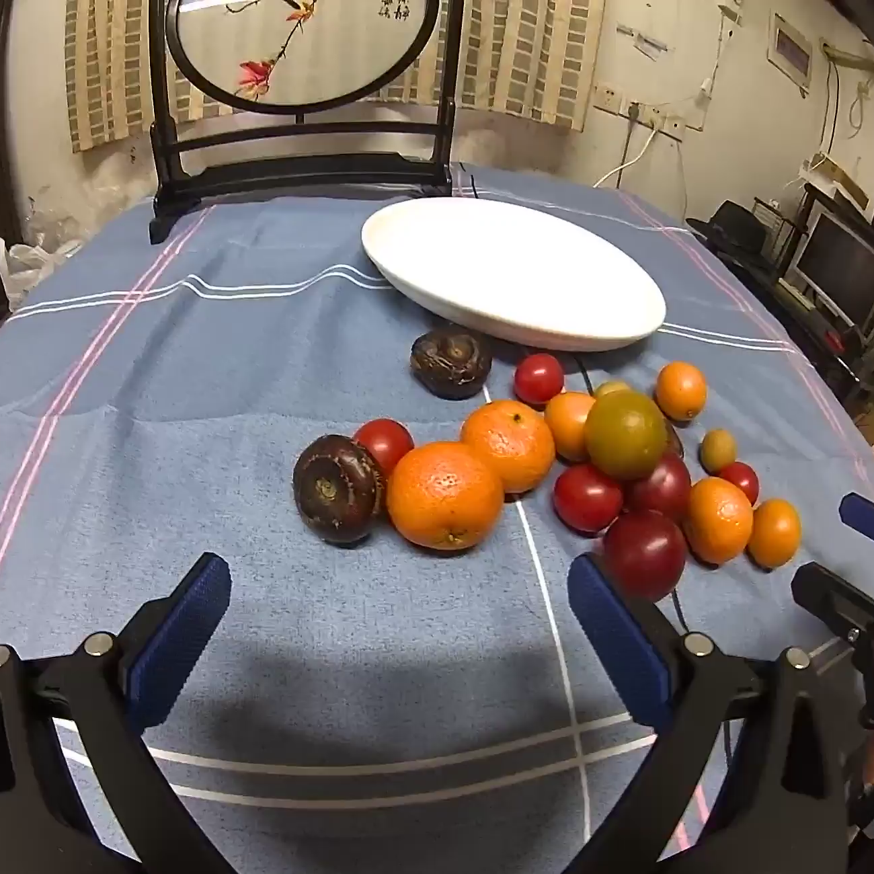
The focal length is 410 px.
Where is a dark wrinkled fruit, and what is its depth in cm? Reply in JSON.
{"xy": [338, 483], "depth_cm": 15.5}
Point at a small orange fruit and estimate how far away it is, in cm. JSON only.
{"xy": [510, 435], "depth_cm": 17.3}
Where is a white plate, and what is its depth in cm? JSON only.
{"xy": [510, 271], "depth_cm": 33.1}
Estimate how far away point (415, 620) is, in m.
0.148
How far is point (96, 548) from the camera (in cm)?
15.1
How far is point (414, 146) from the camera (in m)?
0.939
